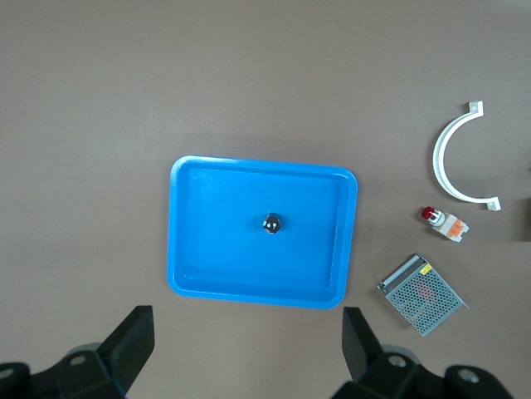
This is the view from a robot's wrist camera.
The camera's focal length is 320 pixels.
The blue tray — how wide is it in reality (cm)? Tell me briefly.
The true width of the blue tray is 33.6 cm.

